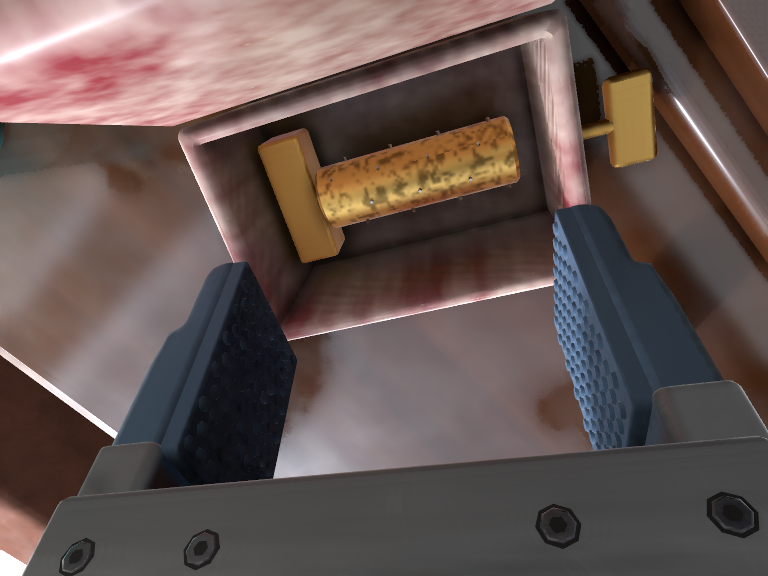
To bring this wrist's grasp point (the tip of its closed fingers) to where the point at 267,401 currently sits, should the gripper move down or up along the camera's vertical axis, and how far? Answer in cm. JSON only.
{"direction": "down", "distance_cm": 2.6}

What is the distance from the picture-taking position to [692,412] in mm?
69

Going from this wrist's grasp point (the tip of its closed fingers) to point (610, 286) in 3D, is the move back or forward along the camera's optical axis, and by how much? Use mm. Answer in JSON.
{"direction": "back", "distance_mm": 40}

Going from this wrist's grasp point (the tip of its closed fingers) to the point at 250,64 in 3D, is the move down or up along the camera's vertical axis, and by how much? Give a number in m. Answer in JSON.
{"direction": "up", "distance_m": 0.055}

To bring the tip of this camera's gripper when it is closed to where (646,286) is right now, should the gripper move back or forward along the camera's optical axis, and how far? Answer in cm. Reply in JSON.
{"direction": "back", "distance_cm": 4.2}

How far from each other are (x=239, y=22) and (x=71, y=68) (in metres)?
0.031

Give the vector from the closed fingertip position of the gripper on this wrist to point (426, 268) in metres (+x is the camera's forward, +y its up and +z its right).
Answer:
(0.103, 0.010, 0.013)

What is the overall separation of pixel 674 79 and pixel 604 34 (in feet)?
0.116

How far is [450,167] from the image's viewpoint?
20.9cm

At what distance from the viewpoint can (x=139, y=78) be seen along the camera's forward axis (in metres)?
0.109

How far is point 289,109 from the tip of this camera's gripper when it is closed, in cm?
9.0

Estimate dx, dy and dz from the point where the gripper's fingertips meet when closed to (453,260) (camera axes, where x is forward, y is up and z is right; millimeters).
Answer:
(102, 14, 25)

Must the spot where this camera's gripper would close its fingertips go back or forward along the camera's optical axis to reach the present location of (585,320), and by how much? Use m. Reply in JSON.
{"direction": "back", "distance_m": 0.035}

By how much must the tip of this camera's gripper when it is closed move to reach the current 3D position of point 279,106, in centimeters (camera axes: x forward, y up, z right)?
(4.9, 6.5, -4.3)

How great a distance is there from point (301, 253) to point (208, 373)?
6.21 inches

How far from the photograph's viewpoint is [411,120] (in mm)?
243

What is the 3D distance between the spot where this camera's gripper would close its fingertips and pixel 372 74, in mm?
84

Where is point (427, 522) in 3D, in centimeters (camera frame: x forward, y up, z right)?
(6.1, -2.8, 0.5)

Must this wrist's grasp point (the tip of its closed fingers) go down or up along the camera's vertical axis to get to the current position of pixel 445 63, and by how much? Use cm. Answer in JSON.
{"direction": "up", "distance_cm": 7.5}

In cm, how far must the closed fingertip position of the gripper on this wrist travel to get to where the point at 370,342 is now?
18.1
